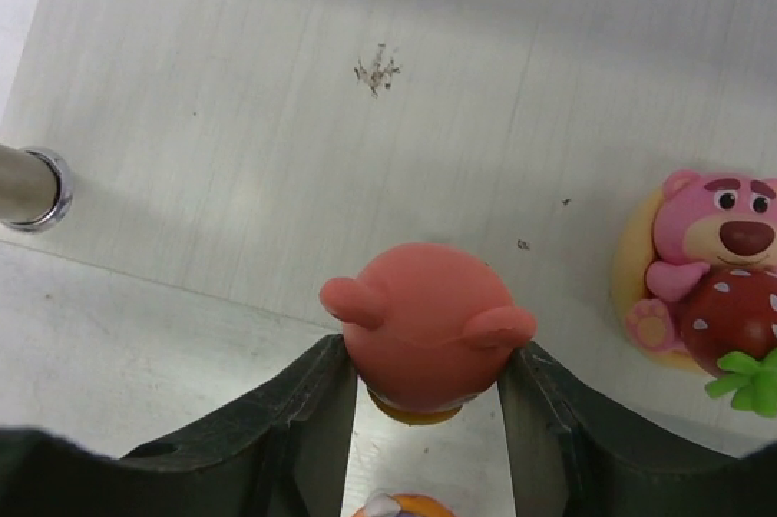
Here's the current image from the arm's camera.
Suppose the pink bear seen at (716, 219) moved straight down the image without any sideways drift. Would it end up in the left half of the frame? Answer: no
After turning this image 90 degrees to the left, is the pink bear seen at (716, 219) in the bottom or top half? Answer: top
